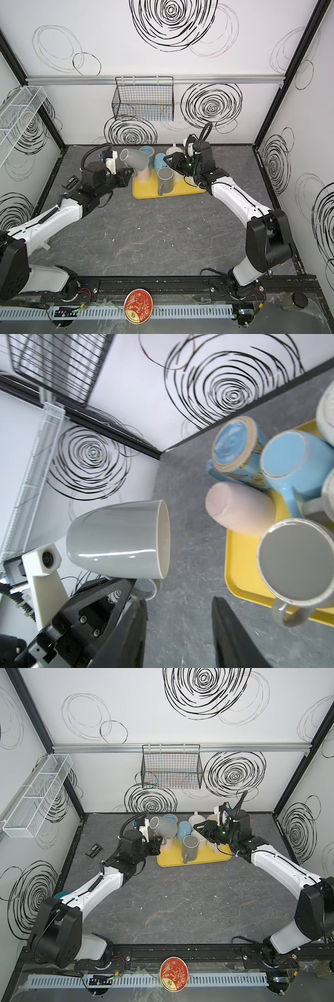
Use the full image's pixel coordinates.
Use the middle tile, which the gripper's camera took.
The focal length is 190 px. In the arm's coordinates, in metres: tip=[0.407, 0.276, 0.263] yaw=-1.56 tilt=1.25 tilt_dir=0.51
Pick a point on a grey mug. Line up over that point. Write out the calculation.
Grey mug: at (116, 539)
Spot straight below the gripper: (302, 608)
Gap right in the image ≈ -0.095 m
Gap up in the image ≈ 0.059 m
Image right, in the arm's axes = (cos(yaw), sin(yaw)) = (cos(-1.56), sin(-1.56)) = (0.011, -1.000)
Image up, in the arm's axes = (-sin(yaw), cos(yaw)) = (1.000, 0.011)
Move = gap right * image right + gap up * image up = -0.095 * (0.011, -1.000) + 0.059 * (1.000, 0.011) = (0.058, 0.096) m
Goal = tip + move = (0.407, 0.276) + (0.058, 0.096) = (0.465, 0.372) m
Length of the move = sqrt(0.058^2 + 0.096^2) = 0.112 m
Lined up to begin with (within 0.02 m)? 0.112 >= 0.02, so no
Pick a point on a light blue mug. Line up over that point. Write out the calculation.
Light blue mug: at (296, 461)
Spot straight below the gripper: (302, 608)
Gap right in the image ≈ 0.033 m (measured in the arm's xy plane; from this camera angle, the point appears left of the landing spot)
Gap up in the image ≈ 0.134 m
Image right, in the arm's axes = (cos(yaw), sin(yaw)) = (cos(-1.56), sin(-1.56)) = (0.011, -1.000)
Image up, in the arm's axes = (-sin(yaw), cos(yaw)) = (1.000, 0.011)
Move = gap right * image right + gap up * image up = 0.033 * (0.011, -1.000) + 0.134 * (1.000, 0.011) = (0.134, -0.032) m
Goal = tip + move = (0.407, 0.276) + (0.134, -0.032) = (0.541, 0.244) m
Length of the move = sqrt(0.134^2 + (-0.032)^2) = 0.138 m
Lined up to begin with (within 0.02 m)? 0.138 >= 0.02, so no
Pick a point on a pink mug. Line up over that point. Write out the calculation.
Pink mug: at (238, 507)
Spot straight below the gripper: (302, 608)
Gap right in the image ≈ -0.063 m
Gap up in the image ≈ 0.127 m
Image right, in the arm's axes = (cos(yaw), sin(yaw)) = (cos(-1.56), sin(-1.56)) = (0.011, -1.000)
Image up, in the arm's axes = (-sin(yaw), cos(yaw)) = (1.000, 0.011)
Move = gap right * image right + gap up * image up = -0.063 * (0.011, -1.000) + 0.127 * (1.000, 0.011) = (0.126, 0.064) m
Goal = tip + move = (0.407, 0.276) + (0.126, 0.064) = (0.533, 0.340) m
Length of the move = sqrt(0.126^2 + 0.064^2) = 0.141 m
Lined up to begin with (within 0.02 m)? 0.141 >= 0.02, so no
